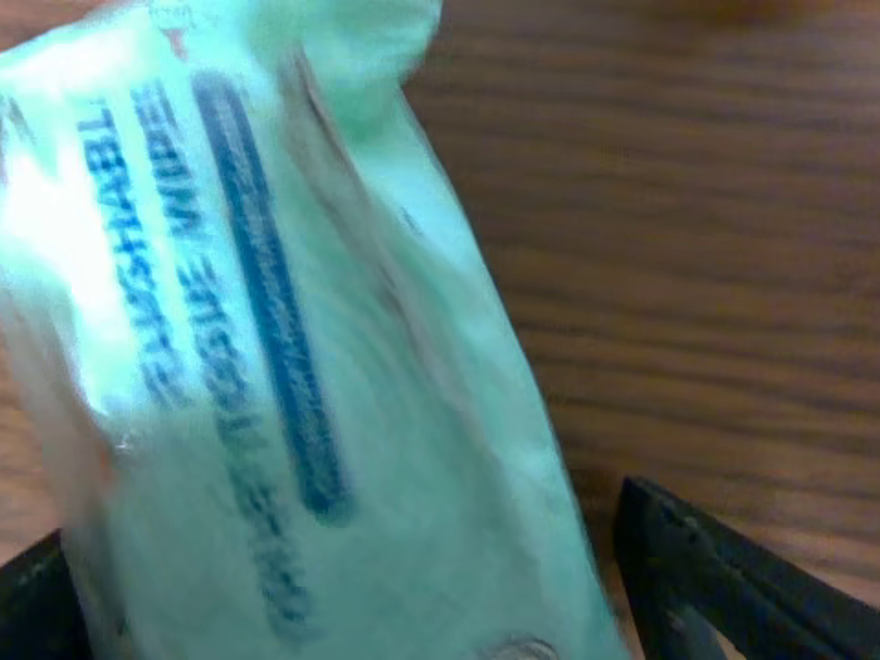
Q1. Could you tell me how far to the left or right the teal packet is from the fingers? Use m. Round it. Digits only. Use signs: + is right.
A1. -0.02

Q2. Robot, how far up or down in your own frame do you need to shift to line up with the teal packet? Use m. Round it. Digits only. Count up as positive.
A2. 0.06

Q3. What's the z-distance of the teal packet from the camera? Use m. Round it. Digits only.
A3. 0.06

